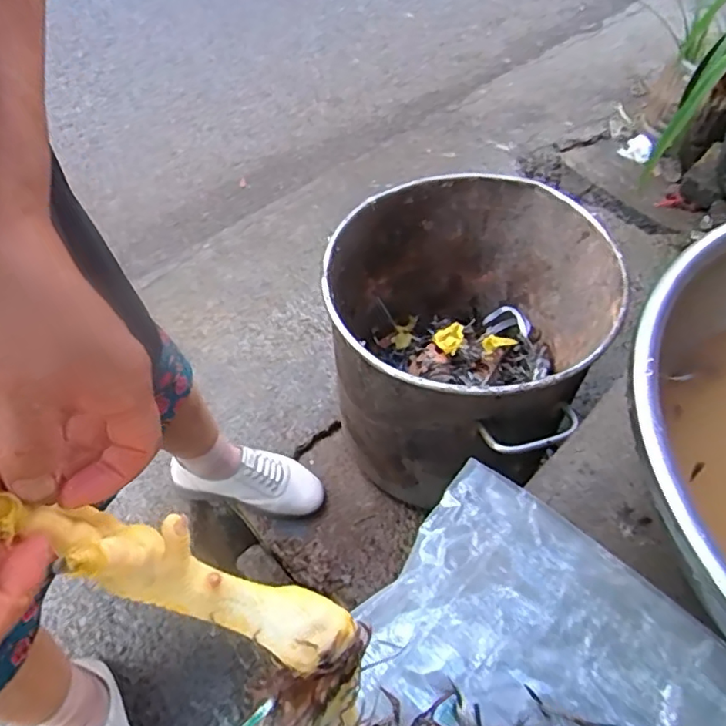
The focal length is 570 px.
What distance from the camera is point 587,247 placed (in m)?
0.705

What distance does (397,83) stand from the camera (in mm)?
1620

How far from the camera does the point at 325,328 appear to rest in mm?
1070

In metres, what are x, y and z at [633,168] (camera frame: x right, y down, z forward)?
(0.600, -0.432, 1.274)

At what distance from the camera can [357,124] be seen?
154.7 centimetres

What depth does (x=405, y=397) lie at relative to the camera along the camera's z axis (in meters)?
0.607

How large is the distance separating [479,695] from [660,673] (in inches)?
4.72

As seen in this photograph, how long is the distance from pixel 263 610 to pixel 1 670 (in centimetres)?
36.9

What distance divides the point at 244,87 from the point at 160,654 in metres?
1.593

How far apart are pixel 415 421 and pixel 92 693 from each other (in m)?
0.454

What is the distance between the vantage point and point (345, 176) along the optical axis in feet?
4.417

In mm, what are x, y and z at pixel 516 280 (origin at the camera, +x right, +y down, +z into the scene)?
(232, -125, 865)

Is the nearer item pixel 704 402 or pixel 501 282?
pixel 704 402

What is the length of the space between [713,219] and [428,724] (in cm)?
117.0

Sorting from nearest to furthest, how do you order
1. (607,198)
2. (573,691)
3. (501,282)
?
(573,691), (501,282), (607,198)

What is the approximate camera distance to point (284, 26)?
6.717 feet

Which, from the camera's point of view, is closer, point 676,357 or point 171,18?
point 676,357

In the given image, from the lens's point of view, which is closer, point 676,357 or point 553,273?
point 676,357

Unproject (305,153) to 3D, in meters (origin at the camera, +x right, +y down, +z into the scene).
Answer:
(-0.144, -0.523, 1.434)

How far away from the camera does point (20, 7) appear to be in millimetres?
227

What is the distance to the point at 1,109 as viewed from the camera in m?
0.218

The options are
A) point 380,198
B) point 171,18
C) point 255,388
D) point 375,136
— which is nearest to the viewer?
point 380,198

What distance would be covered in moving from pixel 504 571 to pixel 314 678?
17.6 cm
